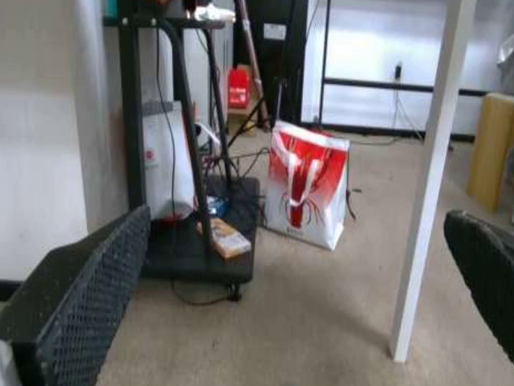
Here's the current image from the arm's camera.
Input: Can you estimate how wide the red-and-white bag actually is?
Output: ~0.9 feet
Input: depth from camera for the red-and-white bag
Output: ~4.2 feet
